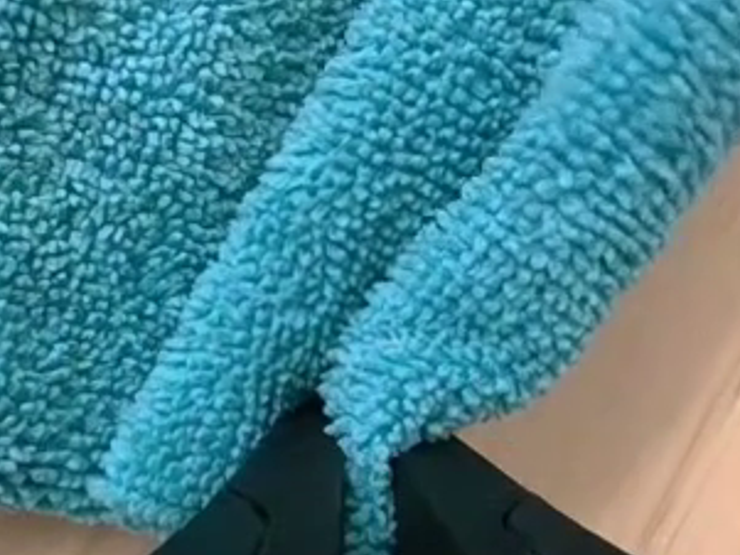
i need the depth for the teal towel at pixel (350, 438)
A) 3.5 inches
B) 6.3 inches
A
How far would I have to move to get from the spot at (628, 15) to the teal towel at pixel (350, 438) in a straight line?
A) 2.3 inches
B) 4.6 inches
A
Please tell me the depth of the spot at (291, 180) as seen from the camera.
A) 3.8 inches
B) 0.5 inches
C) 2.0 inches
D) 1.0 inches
A
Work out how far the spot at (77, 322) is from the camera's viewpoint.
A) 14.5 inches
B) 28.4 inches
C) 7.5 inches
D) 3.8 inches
D
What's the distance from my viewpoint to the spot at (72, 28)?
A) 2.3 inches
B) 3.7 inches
B
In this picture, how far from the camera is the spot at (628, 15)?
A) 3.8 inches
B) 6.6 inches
A
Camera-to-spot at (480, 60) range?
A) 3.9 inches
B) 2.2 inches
A
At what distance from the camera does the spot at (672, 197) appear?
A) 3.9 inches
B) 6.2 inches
A
